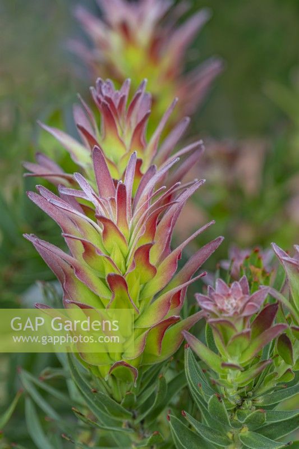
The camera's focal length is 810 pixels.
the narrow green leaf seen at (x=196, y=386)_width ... 0.7 cm
